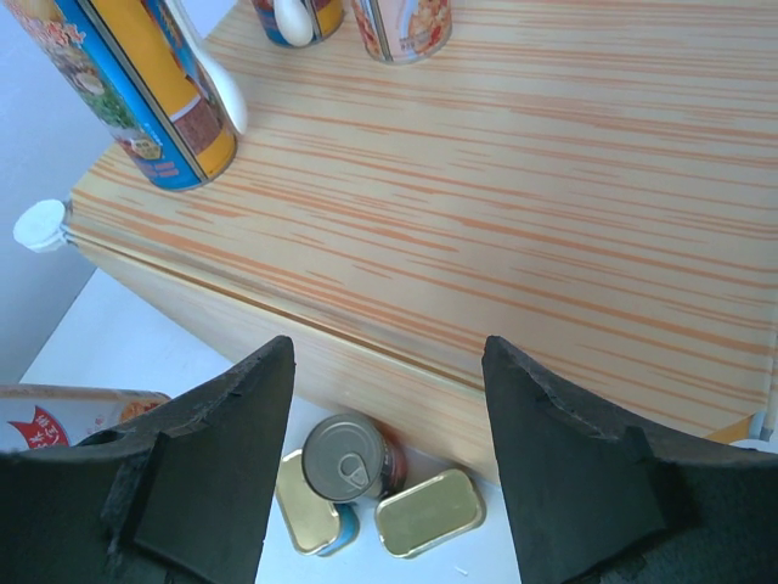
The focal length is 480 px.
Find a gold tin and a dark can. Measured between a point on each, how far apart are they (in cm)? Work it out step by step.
Gold tin: pixel (441, 507), depth ≈ 42.7 cm
Dark can: pixel (353, 461), depth ≈ 40.9 cm
Offset across the image ≈ 9.2 cm
Depth offset = 42.7 - 40.9 = 1.8 cm
Distance = sqrt(offset across the image^2 + depth offset^2) = sqrt(9.2^2 + 1.8^2) = 9.4 cm
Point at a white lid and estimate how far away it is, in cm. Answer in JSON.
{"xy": [39, 230], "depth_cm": 30.2}
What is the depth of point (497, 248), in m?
0.236
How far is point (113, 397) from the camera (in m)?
0.297
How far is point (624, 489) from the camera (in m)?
0.061
